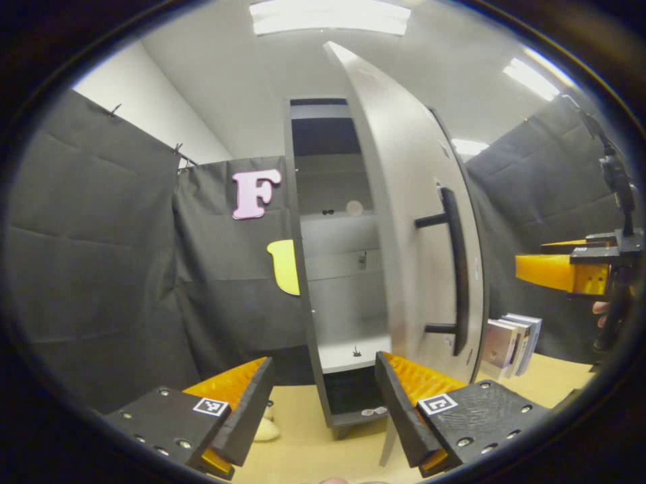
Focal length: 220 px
**Estimate how far the spot at pixel (272, 197) lies from the spot at pixel (239, 316) in the physical scene.**
They're about 70.2 cm apart.

**So which is further, the spot at pixel (239, 316) or the spot at pixel (252, 93)?**
The spot at pixel (252, 93) is the farther one.

**For this image, determine the depth of the spot at pixel (272, 197).**
The depth is 110.7 cm.

**which one closer to camera, the spot at pixel (247, 124) or the spot at pixel (324, 325)?**
The nearer one is the spot at pixel (324, 325).

